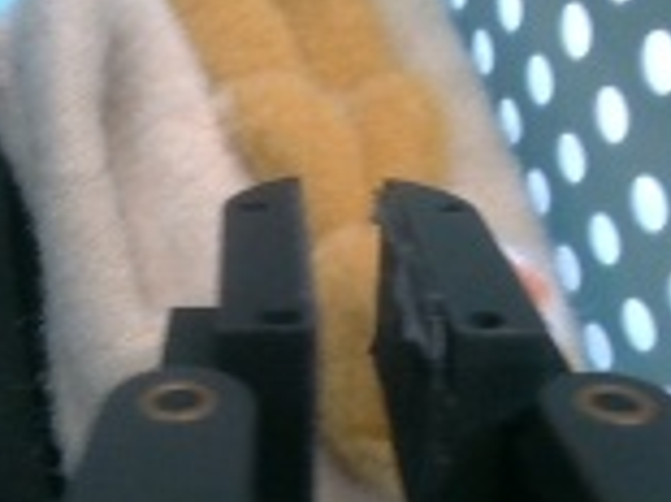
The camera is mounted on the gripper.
The distance between the lens and the basket seen at (664, 45) is 13.5 cm.
The range from the camera to point (638, 175) is 14.6 cm.
Comparing point (36, 357) with point (495, 486), the object at greater depth is point (36, 357).
In the depth comparison of point (638, 404) and the cream glove seen at (80, 157), the closer one is point (638, 404).
Point (387, 131) and the basket seen at (664, 45) are 4.2 cm apart.
The range from the camera to point (387, 131) is 15.0 cm.
